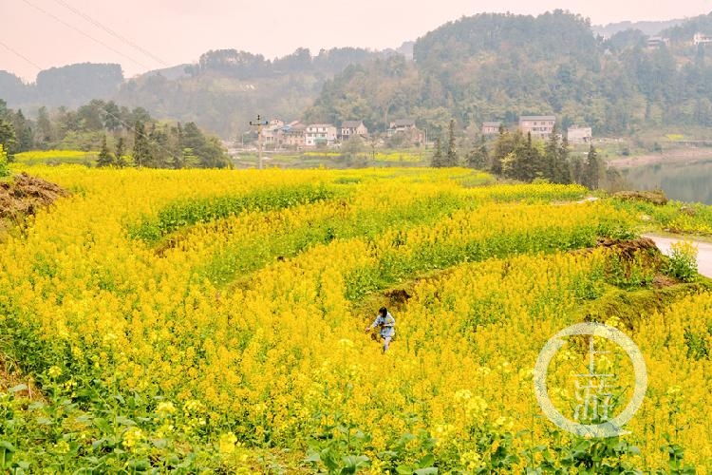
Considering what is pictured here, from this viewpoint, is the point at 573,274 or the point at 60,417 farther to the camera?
the point at 573,274

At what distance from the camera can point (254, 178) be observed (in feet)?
70.4

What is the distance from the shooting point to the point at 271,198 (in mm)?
19250

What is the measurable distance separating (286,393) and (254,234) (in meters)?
8.51

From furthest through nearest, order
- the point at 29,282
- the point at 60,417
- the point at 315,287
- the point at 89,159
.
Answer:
the point at 89,159
the point at 315,287
the point at 29,282
the point at 60,417

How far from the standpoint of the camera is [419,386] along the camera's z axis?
24.1ft

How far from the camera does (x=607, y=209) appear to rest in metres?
18.8

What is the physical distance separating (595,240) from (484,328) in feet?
20.1

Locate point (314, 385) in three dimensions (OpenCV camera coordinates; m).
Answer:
(-0.37, 1.30, 5.54)

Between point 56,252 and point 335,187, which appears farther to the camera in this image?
point 335,187

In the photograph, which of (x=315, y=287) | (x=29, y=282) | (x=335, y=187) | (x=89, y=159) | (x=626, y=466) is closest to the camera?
(x=626, y=466)

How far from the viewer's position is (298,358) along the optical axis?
8.94m

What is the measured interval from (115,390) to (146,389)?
1.92 ft

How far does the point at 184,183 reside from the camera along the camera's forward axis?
19.7 m

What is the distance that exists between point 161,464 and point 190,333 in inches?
159

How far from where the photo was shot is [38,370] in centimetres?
827

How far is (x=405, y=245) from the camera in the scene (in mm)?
15383

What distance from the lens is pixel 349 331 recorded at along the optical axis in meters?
10.6

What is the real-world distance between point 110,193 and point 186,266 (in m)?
6.70

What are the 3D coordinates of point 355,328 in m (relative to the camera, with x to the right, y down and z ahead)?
(-0.01, 1.65, 11.43)

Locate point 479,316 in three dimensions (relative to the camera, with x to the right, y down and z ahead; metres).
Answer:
(2.45, 1.57, 12.39)

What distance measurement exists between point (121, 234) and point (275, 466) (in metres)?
9.88

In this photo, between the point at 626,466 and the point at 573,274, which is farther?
the point at 573,274
